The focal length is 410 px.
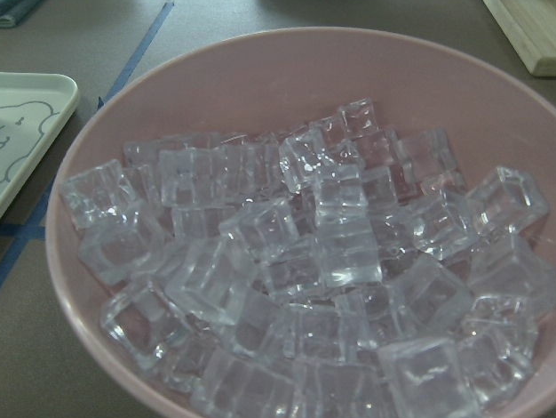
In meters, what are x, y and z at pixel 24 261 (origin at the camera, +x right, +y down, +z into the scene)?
(-0.152, 0.032, 0.246)

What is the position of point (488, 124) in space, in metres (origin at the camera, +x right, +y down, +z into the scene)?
(0.098, -0.039, 0.192)

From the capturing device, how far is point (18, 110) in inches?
13.42

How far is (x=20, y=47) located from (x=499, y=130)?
44.1cm

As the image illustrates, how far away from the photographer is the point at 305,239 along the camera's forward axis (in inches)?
7.28

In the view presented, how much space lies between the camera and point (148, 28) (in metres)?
0.430

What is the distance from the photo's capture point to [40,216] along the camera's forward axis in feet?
0.882

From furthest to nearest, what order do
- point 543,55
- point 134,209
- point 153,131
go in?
point 543,55, point 153,131, point 134,209

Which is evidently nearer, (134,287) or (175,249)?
(134,287)

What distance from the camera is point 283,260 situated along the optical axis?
0.180 meters

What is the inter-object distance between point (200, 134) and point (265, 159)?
4.3 centimetres

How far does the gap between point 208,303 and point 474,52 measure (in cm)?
35.7

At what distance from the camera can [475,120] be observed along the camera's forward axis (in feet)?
0.647

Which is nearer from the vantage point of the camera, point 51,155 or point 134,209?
point 134,209

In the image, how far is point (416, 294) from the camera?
0.535 feet

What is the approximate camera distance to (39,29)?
43.5 cm

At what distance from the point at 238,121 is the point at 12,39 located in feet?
1.100

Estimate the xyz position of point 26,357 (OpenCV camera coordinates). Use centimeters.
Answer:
(-12.8, 7.5, 20.8)

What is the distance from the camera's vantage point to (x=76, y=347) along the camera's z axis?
21.1 centimetres

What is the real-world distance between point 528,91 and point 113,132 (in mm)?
184

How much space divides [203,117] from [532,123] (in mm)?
159

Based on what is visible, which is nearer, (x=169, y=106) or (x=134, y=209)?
(x=134, y=209)

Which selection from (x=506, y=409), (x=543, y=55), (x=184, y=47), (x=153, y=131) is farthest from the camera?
(x=184, y=47)
